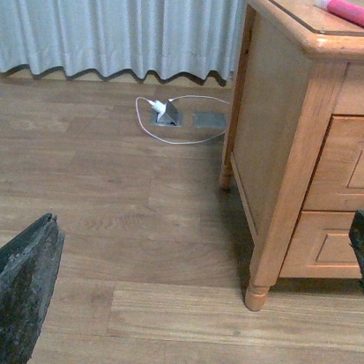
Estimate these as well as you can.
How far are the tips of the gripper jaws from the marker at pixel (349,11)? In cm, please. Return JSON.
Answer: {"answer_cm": 40.5}
